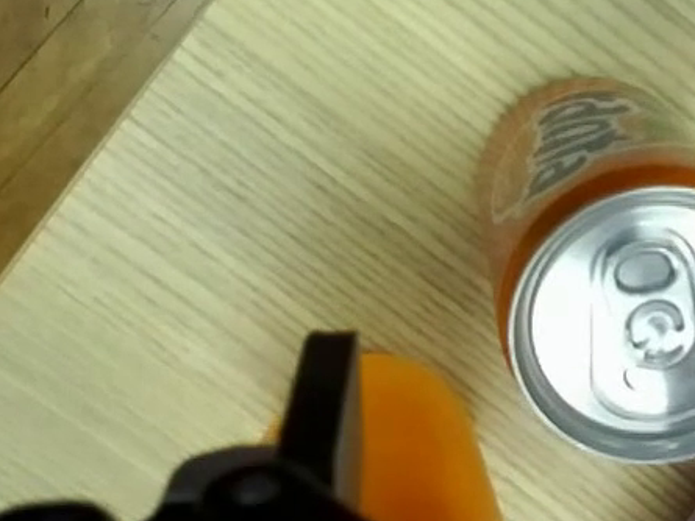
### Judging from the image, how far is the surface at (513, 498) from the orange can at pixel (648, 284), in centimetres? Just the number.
14.9

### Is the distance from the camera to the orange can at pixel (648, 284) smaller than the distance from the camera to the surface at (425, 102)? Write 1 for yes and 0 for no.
1

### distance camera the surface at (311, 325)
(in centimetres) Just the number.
32.3

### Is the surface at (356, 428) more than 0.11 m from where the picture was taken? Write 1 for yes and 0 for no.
1

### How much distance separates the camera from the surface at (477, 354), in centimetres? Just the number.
32.2

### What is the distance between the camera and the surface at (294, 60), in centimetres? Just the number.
29.9

